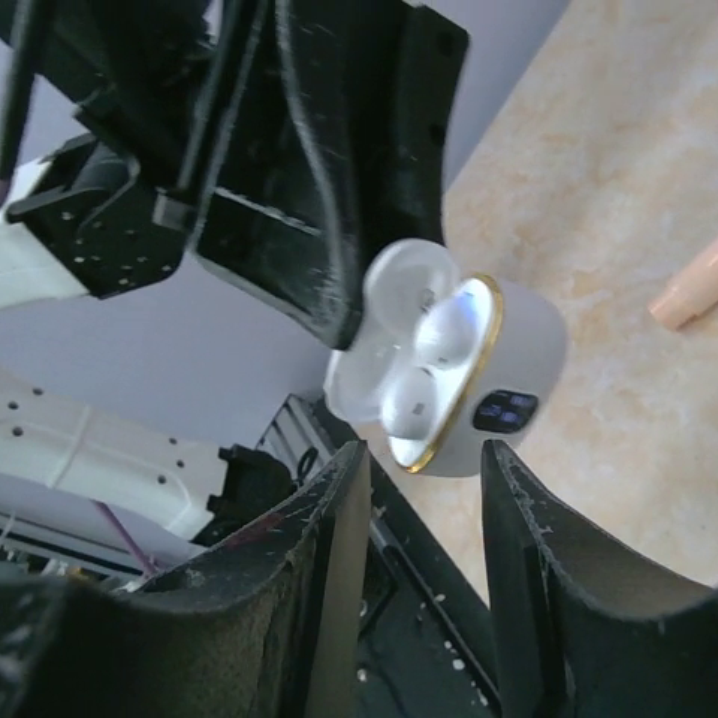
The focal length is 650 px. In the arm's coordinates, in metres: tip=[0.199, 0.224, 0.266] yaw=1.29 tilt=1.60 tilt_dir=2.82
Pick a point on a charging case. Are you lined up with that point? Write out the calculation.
Charging case: at (492, 388)
Where the gripper would land, going straight down: (437, 459)
Error right in the picture ≈ 0.018 m
Error up in the picture ≈ 0.010 m
Picture right, in the arm's axes = (cos(yaw), sin(yaw)) = (cos(1.29), sin(1.29)) = (0.277, 0.961)
Picture up, in the arm's axes = (-sin(yaw), cos(yaw)) = (-0.961, 0.277)
Move = error right × picture right + error up × picture up = 0.018 × (0.277, 0.961) + 0.010 × (-0.961, 0.277) = (-0.005, 0.020) m
Target = tip + move = (0.199, 0.224) + (-0.005, 0.020) = (0.194, 0.244) m
Distance to move = √((-0.005)² + 0.020²) = 0.021 m
Lined up (within 0.02 m)? 0.021 ≥ 0.02, so no
